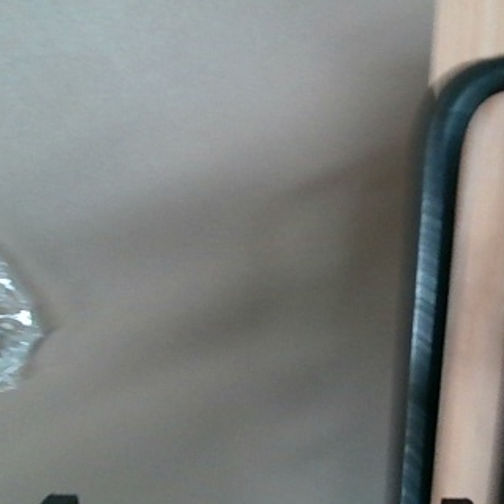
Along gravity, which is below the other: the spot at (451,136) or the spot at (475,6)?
The spot at (475,6).
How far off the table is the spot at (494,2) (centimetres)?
19.5 cm.
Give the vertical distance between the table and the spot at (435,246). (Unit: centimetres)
22.9 cm.
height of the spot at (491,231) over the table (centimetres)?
21.3 cm.
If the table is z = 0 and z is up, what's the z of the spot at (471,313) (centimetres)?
21.2 cm.
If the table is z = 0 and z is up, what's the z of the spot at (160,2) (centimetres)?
0.0 cm.
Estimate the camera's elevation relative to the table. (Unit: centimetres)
35.0 cm.
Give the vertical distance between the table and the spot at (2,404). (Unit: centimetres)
0.0 cm.
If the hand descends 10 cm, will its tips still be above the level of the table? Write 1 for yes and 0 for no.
1.
